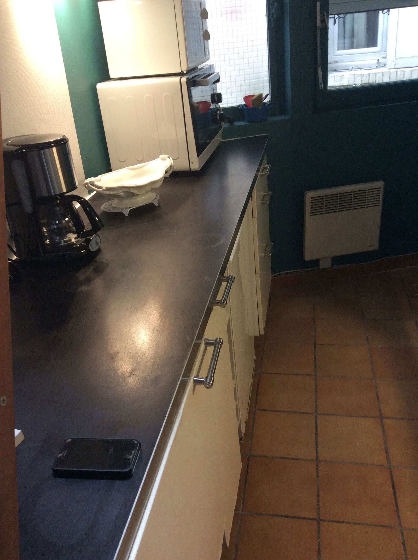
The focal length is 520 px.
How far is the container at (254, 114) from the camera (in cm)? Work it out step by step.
Endpoints: (239, 108), (272, 107)
True size ~ 17.2 cm
Apparent size = sqrt((272 - 239)**2 + (108 - 107)**2) = 33 px
Depth = focal length * true size / apparent size = 520 * 17.2 / 33 = 271.0 cm
